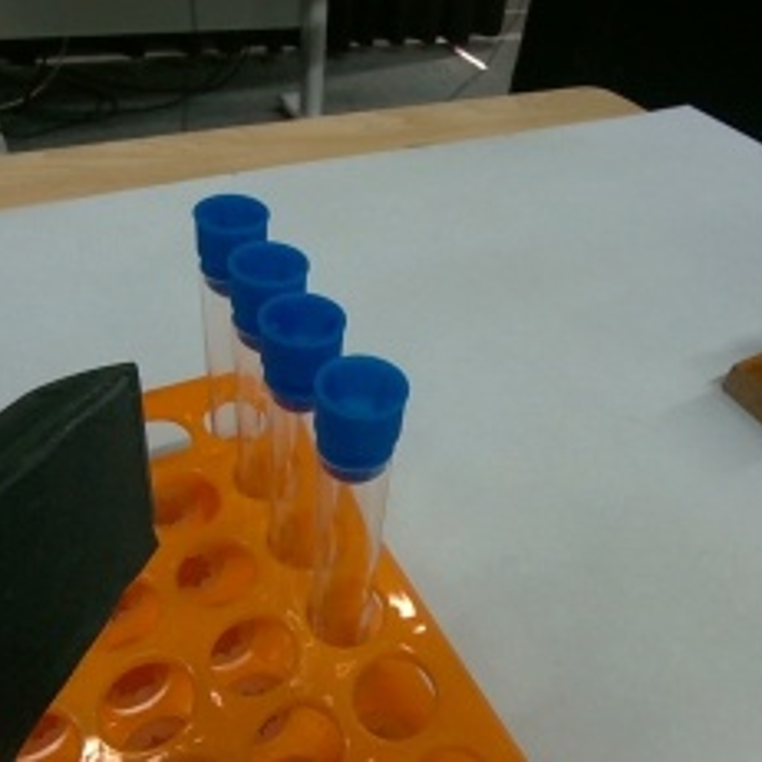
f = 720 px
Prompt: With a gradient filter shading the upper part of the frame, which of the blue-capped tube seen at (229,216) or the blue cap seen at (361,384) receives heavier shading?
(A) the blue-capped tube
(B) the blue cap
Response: (A) the blue-capped tube

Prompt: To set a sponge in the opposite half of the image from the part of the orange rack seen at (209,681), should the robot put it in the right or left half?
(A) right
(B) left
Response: (A) right

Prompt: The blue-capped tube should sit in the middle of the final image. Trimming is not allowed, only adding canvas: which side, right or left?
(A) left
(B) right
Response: (A) left

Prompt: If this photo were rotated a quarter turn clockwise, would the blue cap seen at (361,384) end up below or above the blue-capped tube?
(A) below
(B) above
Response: (A) below

